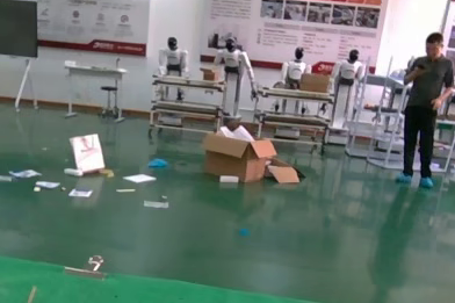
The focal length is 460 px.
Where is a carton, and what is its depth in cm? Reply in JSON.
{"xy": [230, 157], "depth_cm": 425.9}
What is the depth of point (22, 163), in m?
4.025
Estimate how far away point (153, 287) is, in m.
0.761
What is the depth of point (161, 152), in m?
4.907
